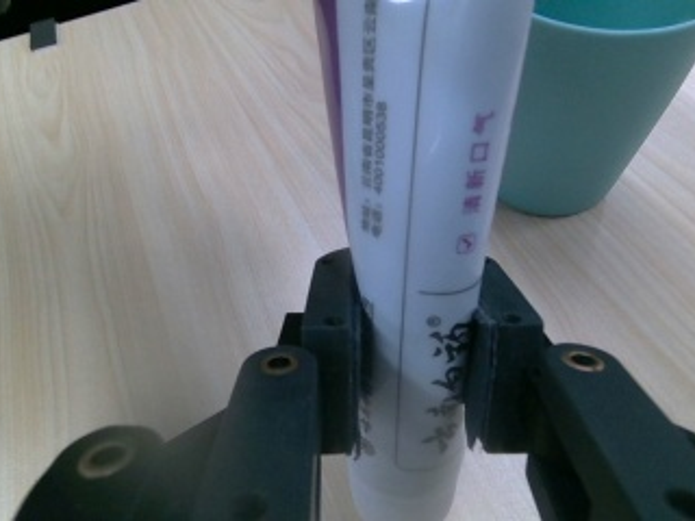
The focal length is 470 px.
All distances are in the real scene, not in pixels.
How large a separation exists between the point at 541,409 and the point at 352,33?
0.200ft

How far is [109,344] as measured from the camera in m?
0.22

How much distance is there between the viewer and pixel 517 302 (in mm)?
80

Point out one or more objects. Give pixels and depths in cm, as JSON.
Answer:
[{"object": "cup", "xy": [604, 98], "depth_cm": 17.3}]

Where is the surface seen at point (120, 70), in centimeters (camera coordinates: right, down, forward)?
(-17.2, -14.4, 36.0)

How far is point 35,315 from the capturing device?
0.763 feet

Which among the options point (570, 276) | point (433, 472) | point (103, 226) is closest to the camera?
point (433, 472)

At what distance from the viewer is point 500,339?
0.243ft

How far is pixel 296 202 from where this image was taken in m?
0.26

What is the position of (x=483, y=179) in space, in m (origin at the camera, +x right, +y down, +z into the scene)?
(0.019, -0.012, 0.067)

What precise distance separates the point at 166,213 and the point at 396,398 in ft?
0.70

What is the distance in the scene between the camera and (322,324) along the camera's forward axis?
76 millimetres

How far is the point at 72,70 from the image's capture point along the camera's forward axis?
0.37 m

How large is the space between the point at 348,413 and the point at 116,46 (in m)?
0.41

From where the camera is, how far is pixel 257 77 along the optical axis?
0.34 m

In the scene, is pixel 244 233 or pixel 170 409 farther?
pixel 244 233

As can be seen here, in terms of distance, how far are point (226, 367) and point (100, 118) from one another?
221 millimetres

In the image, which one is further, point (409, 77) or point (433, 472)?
point (433, 472)
